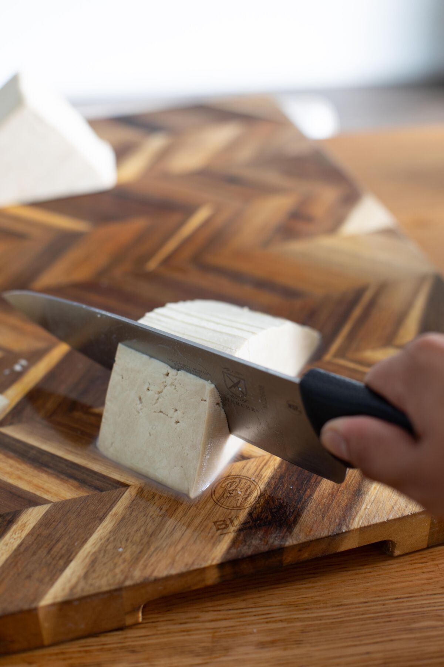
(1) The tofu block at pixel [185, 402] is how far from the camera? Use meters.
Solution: Approximately 0.560 meters.
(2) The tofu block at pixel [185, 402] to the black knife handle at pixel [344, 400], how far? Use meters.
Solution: Approximately 0.101 meters.
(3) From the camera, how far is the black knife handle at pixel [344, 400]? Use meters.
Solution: Approximately 0.501 meters.
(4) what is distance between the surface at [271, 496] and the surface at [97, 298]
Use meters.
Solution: Approximately 0.240 meters.
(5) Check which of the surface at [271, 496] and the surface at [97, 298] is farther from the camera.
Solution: The surface at [97, 298].
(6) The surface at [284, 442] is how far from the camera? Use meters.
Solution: Approximately 0.550 meters.
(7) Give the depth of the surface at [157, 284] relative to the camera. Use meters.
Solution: Approximately 0.745 meters.
